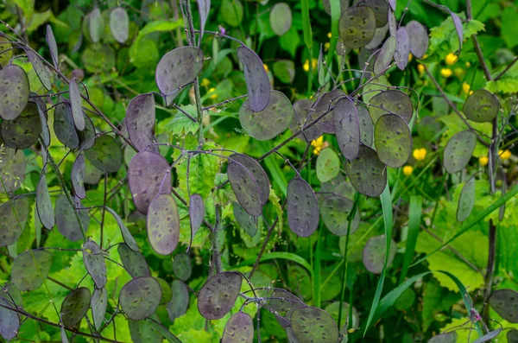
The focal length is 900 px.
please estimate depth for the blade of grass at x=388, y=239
60.6 centimeters
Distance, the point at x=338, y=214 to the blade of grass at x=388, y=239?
7.7 centimeters
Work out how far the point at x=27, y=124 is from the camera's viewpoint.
56.4 centimeters
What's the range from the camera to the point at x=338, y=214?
67.8 centimeters
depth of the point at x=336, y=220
67.8 centimeters
